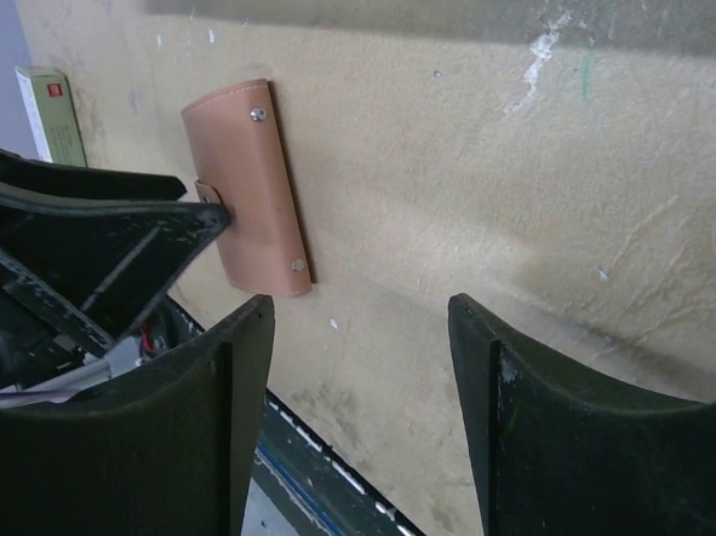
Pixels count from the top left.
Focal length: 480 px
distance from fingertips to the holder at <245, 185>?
11.4 cm
